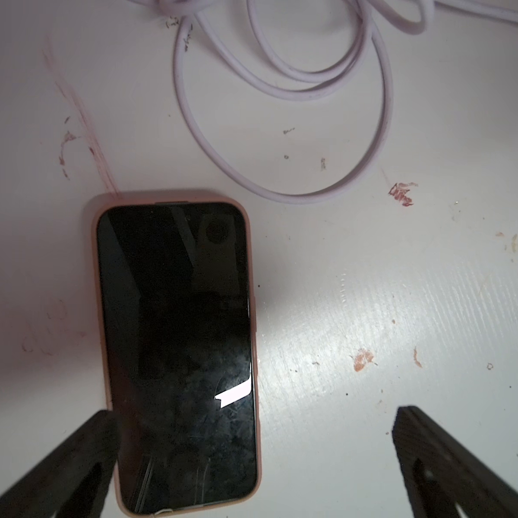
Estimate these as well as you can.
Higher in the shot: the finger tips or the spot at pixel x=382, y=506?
the finger tips

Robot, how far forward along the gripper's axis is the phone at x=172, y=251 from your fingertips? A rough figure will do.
67 millimeters

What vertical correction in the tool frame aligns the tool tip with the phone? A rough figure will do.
up by 26 millimeters

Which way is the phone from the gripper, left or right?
left

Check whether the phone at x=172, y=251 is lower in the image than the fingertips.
no

